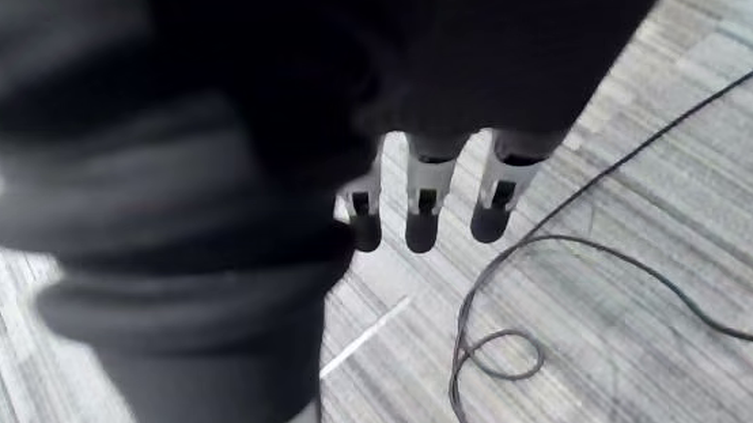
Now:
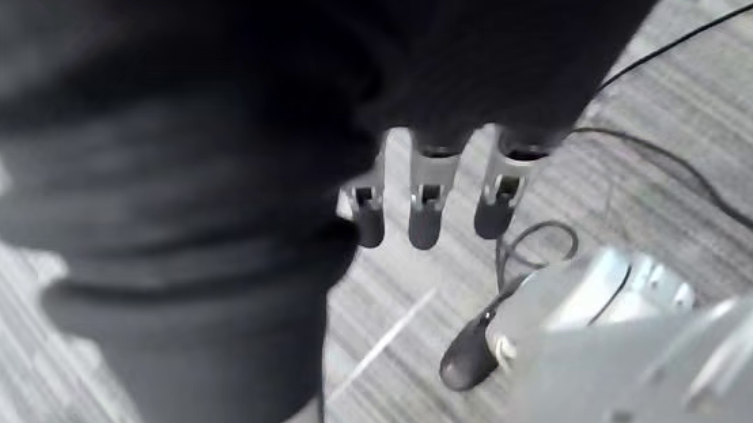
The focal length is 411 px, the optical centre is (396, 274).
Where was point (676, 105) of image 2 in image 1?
[655, 143]
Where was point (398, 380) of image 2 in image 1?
[358, 393]
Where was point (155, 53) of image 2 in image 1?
on the gripper
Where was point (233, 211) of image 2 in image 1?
on the gripper
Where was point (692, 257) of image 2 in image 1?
[678, 282]
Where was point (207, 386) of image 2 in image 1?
on the gripper
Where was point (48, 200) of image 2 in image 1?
on the gripper
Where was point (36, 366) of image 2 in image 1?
out of view
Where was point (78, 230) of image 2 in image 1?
on the gripper
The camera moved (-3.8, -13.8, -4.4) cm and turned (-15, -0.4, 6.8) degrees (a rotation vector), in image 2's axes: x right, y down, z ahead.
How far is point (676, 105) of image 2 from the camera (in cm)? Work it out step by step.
Same point in image 1: (655, 143)
Lens distortion: small
Without the rotation = (655, 143) rotated by (15, 0.4, -6.8) degrees = (670, -27)
Shift in y = -27 - 105 = -132 px
Pixels from centre = -27 - 274 = -301 px
Depth = (focal length * move down - pixels from centre * move ahead) / shift = (411 * (-13.8) - (-301) * (-4.4)) / (-132) = (-5671.8 - 1324.4) / (-132) = -6996.2 / (-132) = 53.0 cm
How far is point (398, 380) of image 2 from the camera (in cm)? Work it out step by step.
Same point in image 1: (358, 393)
Lens distortion: small
Without the rotation = (358, 393) rotated by (15, 0.4, -6.8) degrees = (370, 286)
Shift in y = 286 - 380 = -94 px
Pixels from centre = 286 - 274 = 12 px
Depth = (focal length * move down - pixels from centre * move ahead) / shift = (411 * (-13.8) - 12 * (-4.4)) / (-94) = (-5671.8 - (-52.8)) / (-94) = -5619 / (-94) = 59.8 cm
